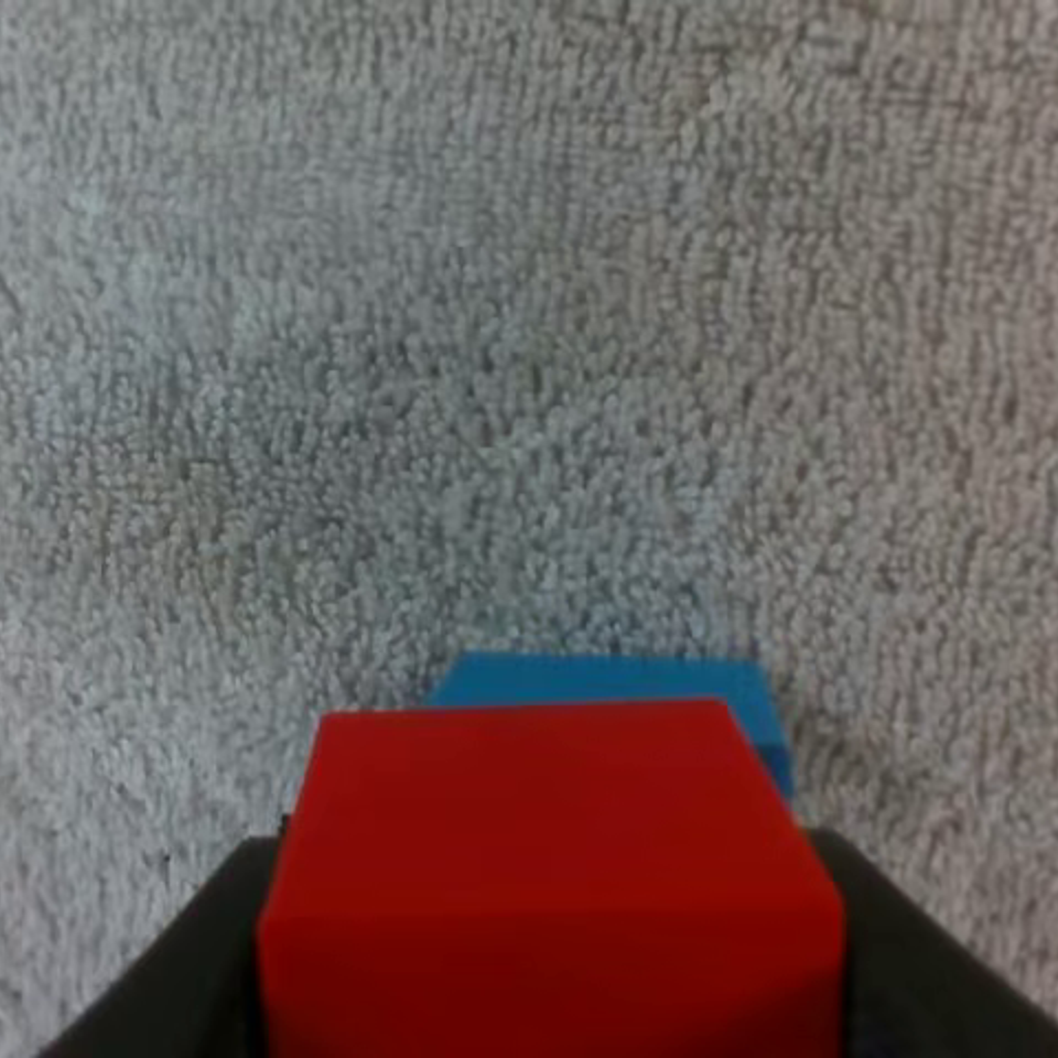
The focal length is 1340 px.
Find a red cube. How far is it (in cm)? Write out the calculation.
Location: (569, 880)
Endpoints: (276, 879), (827, 879)
Apparent size = 827 - 276 = 551 px
Physical size ~ 3.8 cm
Distance = focal length * physical size / apparent size = 1340 * 3.8 / 551 = 9.2 cm
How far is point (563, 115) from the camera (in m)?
0.171
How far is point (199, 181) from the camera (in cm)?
17.7
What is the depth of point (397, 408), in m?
0.177
